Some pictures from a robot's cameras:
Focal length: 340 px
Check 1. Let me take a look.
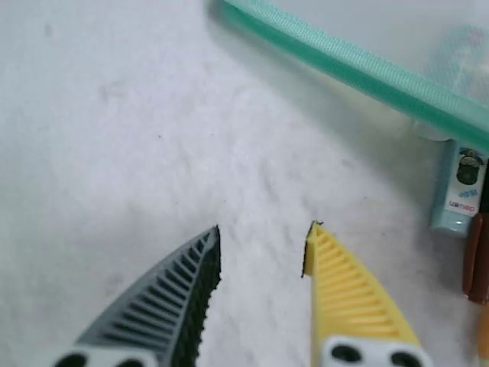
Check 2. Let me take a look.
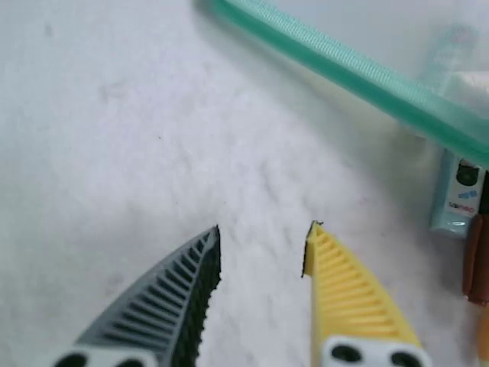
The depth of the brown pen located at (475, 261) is 6.1 inches.
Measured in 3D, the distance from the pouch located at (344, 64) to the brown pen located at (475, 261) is 4.4 inches.
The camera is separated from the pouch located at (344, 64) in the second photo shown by 6.9 inches.
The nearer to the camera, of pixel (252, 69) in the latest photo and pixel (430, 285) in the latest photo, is pixel (430, 285) in the latest photo.
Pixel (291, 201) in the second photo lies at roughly 7.3 inches from the camera.
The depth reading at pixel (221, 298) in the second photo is 6.8 inches.
